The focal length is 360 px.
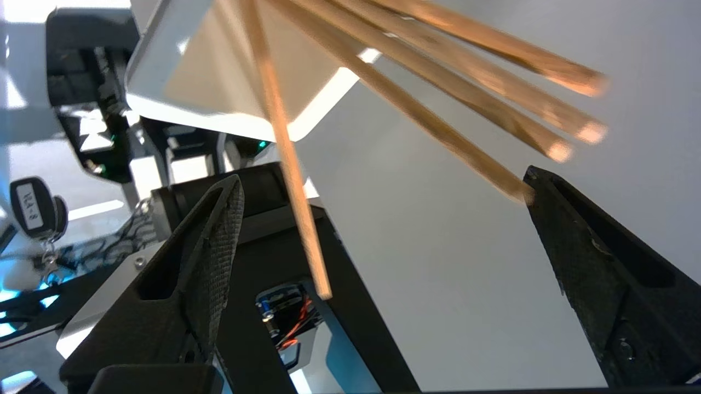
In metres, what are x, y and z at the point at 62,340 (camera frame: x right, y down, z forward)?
(-0.224, 0.108, 0.276)

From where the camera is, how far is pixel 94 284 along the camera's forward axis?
305 mm

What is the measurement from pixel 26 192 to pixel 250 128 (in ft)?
0.965

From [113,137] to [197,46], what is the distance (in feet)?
1.964

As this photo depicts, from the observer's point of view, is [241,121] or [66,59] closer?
[241,121]

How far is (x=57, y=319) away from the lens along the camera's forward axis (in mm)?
278

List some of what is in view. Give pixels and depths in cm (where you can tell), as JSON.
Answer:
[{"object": "cup", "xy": [181, 81], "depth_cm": 11.5}, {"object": "chopsticks", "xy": [289, 180]}]

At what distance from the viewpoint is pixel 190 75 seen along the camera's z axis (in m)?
0.116

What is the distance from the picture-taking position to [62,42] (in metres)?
0.393

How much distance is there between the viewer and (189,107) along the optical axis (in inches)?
4.92

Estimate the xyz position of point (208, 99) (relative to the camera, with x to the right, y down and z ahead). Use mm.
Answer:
(-50, -37, 128)

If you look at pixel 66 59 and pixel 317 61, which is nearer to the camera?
pixel 317 61

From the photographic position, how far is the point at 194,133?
663 mm

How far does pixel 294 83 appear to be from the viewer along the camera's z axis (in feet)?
0.494

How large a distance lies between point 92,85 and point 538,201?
0.578 meters

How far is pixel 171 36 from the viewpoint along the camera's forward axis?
10.2 centimetres

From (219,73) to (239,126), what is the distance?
28 millimetres
